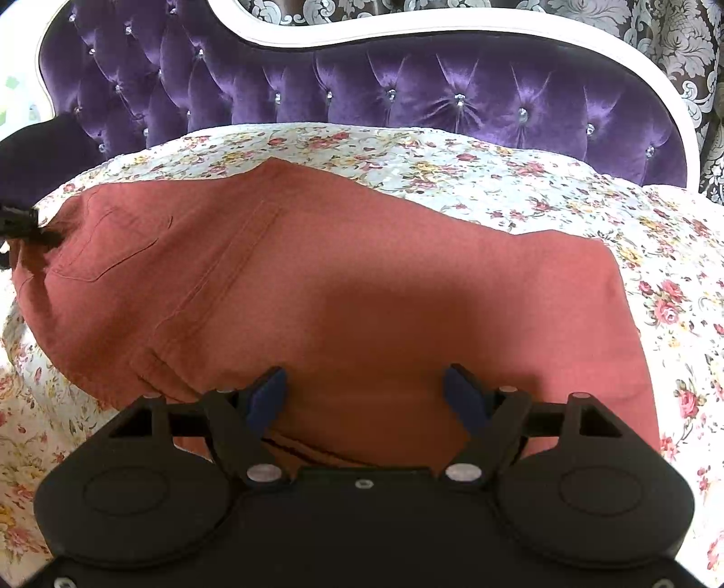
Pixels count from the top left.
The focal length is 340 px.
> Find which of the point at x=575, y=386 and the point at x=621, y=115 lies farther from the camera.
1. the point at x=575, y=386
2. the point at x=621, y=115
2
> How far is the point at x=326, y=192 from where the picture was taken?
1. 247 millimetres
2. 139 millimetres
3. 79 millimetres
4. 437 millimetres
1
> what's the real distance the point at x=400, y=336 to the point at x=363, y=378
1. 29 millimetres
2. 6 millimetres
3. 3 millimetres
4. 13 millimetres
1
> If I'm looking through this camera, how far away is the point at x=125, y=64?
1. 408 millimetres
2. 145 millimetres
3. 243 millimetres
1
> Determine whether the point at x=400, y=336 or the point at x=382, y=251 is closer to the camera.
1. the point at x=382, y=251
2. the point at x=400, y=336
2
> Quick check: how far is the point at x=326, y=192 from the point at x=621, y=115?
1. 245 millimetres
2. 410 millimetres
2
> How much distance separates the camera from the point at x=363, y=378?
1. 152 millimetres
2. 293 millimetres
1
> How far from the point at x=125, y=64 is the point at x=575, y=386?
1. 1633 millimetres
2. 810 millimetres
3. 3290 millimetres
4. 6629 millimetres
2
